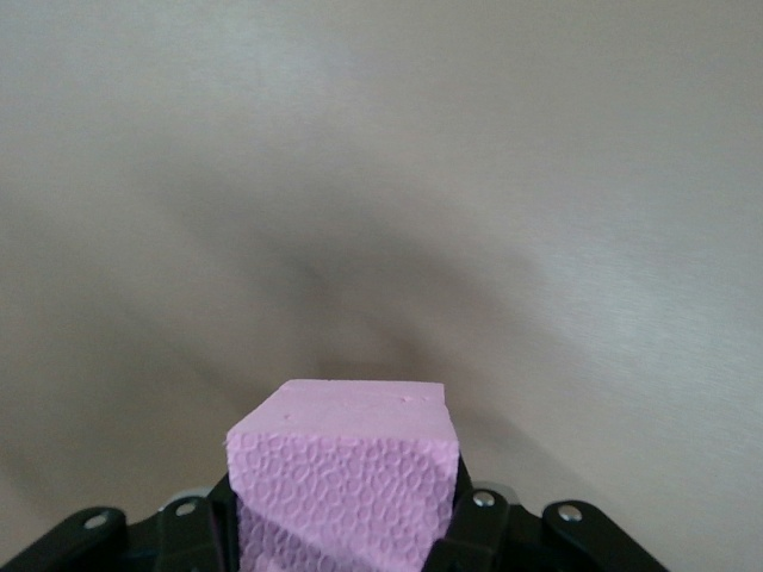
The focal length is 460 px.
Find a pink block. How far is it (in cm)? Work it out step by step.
Position in the image: (342, 467)
Edge pixels: (230, 476), (456, 476)
Size in pixels = 456 - 230 = 226 px
Actual size ≈ 5.7 cm
Depth = focal length × actual size / size in pixels = 460 × 5.7 / 226 = 11.6 cm
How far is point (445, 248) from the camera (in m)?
0.22
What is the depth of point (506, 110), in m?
0.21
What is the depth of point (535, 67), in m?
0.20
